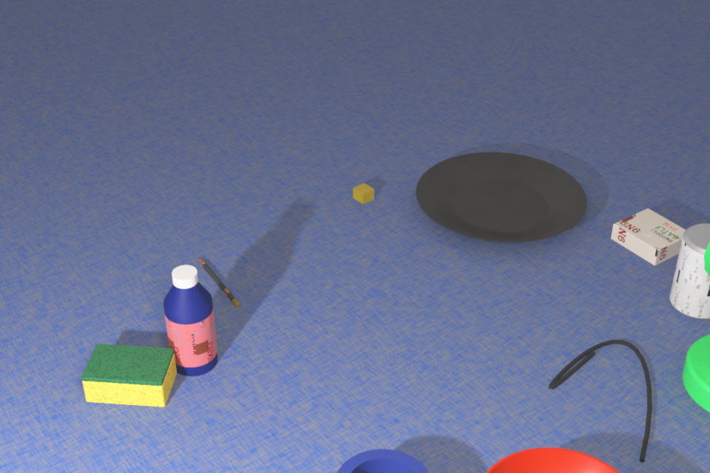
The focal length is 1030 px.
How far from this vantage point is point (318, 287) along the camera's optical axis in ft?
4.701

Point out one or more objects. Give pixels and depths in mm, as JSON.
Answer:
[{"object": "sponge", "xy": [129, 375], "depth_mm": 1223}, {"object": "pen", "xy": [220, 283], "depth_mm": 1428}]

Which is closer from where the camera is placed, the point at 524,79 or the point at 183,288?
the point at 183,288

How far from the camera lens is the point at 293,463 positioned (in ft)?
3.811

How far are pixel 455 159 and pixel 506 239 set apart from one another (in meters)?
0.228

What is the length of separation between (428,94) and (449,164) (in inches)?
11.64

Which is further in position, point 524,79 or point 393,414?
point 524,79

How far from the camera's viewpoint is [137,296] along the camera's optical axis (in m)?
1.414

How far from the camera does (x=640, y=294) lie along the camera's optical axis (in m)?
1.420

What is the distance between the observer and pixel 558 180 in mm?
1636

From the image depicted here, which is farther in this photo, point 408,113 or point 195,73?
point 195,73

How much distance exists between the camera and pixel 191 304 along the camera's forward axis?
4.026ft

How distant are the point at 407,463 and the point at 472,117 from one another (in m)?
0.889

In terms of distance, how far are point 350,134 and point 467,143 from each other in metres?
0.203

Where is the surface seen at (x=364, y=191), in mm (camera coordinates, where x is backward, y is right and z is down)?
(-1604, 14, -70)

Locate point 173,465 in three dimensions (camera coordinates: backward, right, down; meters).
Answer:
(-1.159, -0.204, 0.258)

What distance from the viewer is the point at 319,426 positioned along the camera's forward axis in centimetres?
121.0

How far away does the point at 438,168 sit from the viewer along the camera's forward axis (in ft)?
5.436
